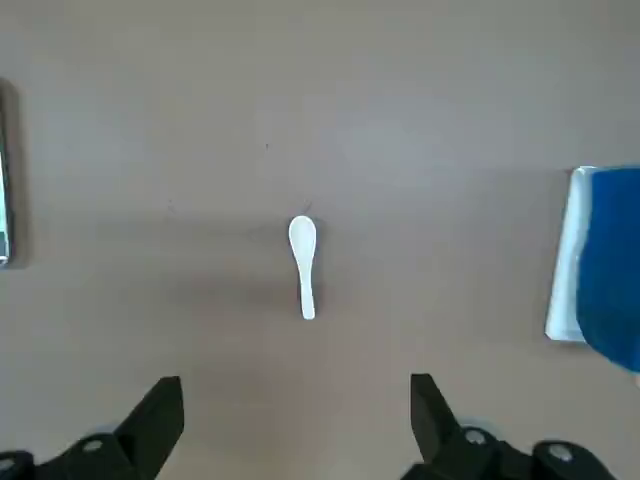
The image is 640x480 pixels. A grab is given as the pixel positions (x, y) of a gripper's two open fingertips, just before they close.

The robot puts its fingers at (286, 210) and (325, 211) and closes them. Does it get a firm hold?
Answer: No

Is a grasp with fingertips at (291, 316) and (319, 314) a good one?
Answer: No

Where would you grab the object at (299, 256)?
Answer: [[291, 267], [319, 267]]

